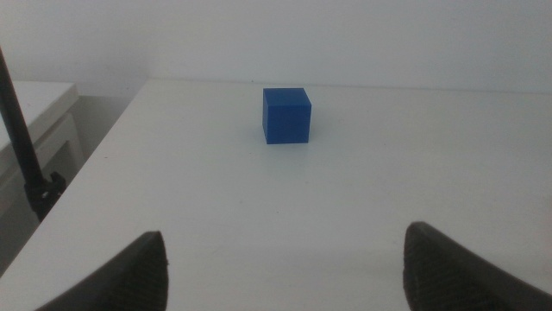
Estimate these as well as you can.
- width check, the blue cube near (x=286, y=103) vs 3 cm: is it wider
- Yes.
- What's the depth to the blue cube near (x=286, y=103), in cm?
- The depth is 44.7 cm.
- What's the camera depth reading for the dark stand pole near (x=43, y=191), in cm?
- About 46.6 cm from the camera.
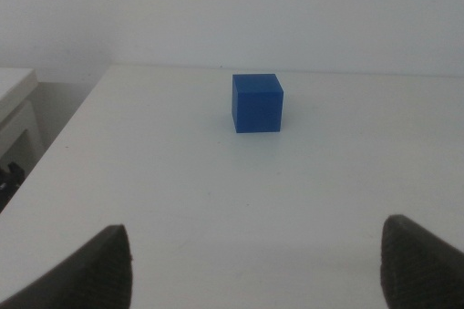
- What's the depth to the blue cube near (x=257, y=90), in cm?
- The depth is 44.4 cm.
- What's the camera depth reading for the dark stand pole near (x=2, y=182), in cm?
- About 46.7 cm from the camera.
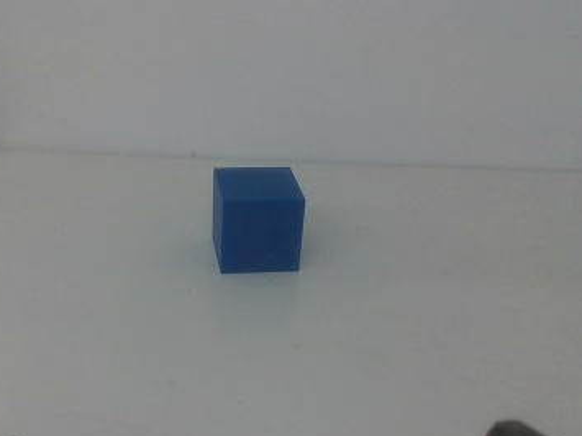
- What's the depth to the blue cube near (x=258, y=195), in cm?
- The depth is 44.7 cm.
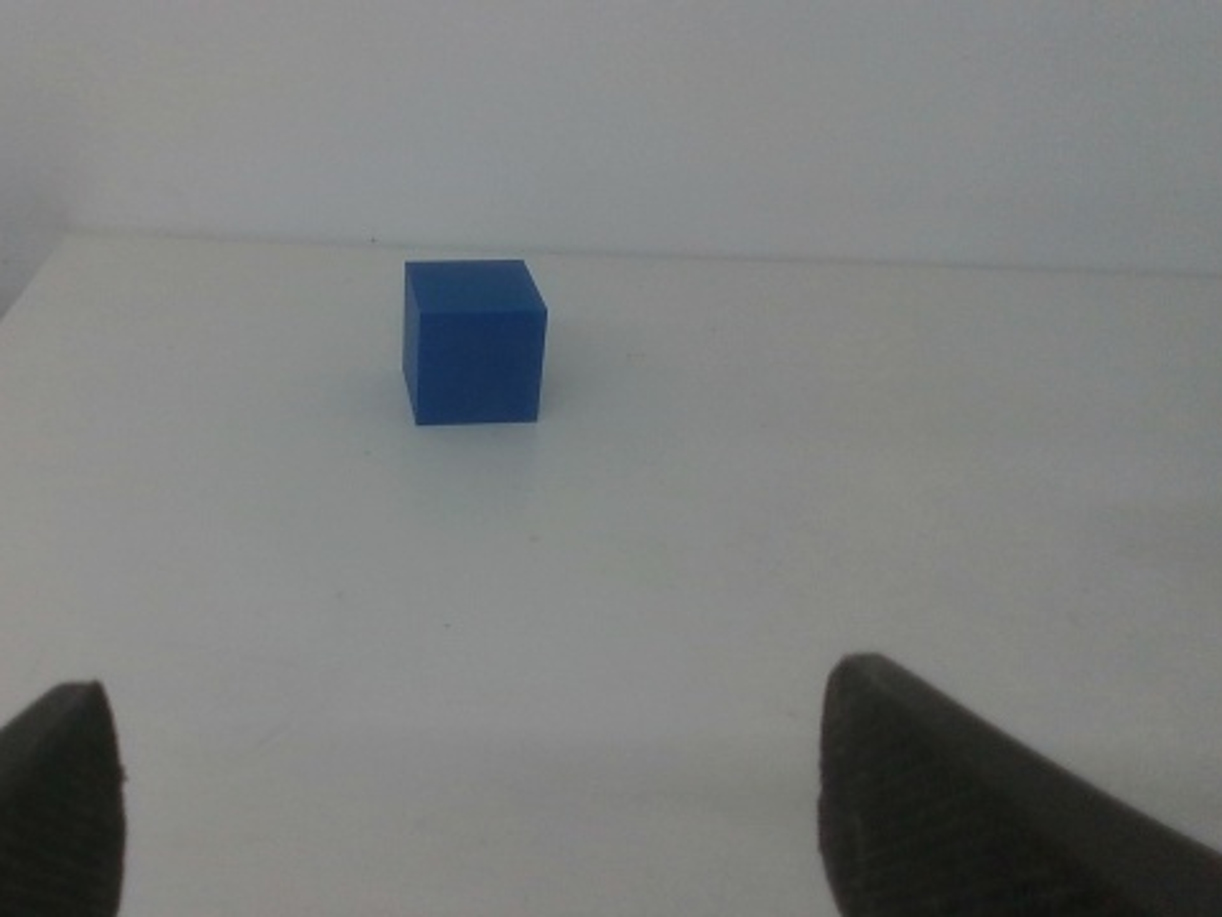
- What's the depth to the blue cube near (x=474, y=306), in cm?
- The depth is 44.5 cm.
